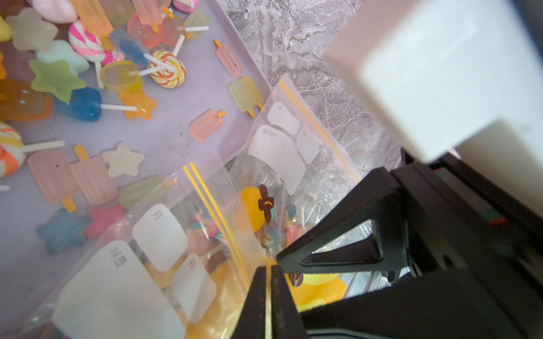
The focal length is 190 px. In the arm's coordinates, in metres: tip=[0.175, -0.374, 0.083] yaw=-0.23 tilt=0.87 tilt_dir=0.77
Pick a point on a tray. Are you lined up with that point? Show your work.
Tray: at (170, 154)
Spot straight below the gripper: (222, 252)
Offset right in the image ≈ -0.045 m
Offset up in the image ≈ 0.069 m
Image right, in the arm's axes = (cos(yaw), sin(yaw)) = (cos(-0.23), sin(-0.23)) = (0.974, -0.228)
Image up, in the arm's axes = (-sin(yaw), cos(yaw)) = (0.228, 0.974)
Move = offset right * image right + offset up * image up = -0.045 * (0.974, -0.228) + 0.069 * (0.228, 0.974) = (-0.028, 0.077) m
Goal = tip + move = (0.175, -0.374) + (-0.028, 0.077) = (0.147, -0.297) m
Length of the move = sqrt((-0.028)^2 + 0.077^2) = 0.082 m
Lined up (within 0.02 m)? 0.082 >= 0.02, so no
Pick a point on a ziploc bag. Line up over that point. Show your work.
Ziploc bag: at (161, 280)
Spot straight below the gripper: (222, 252)
Offset right in the image ≈ -0.046 m
Offset up in the image ≈ -0.001 m
Image right, in the arm's axes = (cos(yaw), sin(yaw)) = (cos(-0.23), sin(-0.23)) = (0.974, -0.228)
Image up, in the arm's axes = (-sin(yaw), cos(yaw)) = (0.228, 0.974)
Move = offset right * image right + offset up * image up = -0.046 * (0.974, -0.228) + (-0.001) * (0.228, 0.974) = (-0.045, 0.010) m
Goal = tip + move = (0.175, -0.374) + (-0.045, 0.010) = (0.130, -0.364) m
Length of the move = sqrt((-0.045)^2 + 0.010^2) = 0.046 m
Lined up to begin with (within 0.02 m)? 0.046 >= 0.02, so no
